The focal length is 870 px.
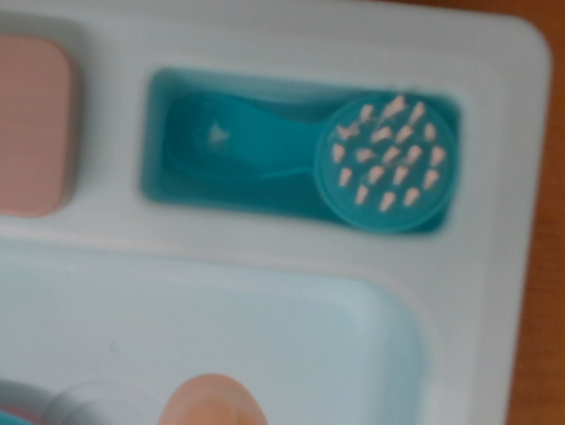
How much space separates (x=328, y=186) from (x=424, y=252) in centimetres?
3.5

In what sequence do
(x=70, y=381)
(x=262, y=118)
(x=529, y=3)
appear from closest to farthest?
1. (x=262, y=118)
2. (x=70, y=381)
3. (x=529, y=3)

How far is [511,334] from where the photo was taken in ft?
0.87

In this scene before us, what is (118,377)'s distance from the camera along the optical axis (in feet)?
1.06

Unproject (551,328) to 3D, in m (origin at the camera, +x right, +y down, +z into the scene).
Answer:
(0.110, 0.048, 0.366)

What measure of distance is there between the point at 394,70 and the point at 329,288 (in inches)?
3.75

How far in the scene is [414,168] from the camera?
256 millimetres

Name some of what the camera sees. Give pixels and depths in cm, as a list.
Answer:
- brush (386,158): 25.1 cm
- pale blue sink basin (229,329): 32.4 cm

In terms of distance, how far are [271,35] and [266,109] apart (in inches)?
1.52

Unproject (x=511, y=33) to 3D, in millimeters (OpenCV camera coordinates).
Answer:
(66, -51, 263)

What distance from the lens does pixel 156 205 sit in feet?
0.85

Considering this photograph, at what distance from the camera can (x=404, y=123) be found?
0.845 feet

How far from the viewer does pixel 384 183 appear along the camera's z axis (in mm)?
256

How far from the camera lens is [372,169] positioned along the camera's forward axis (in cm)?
24.9

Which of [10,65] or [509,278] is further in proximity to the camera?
[509,278]

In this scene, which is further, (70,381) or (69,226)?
(70,381)

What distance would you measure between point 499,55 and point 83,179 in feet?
0.41

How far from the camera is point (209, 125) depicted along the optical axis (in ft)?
0.97
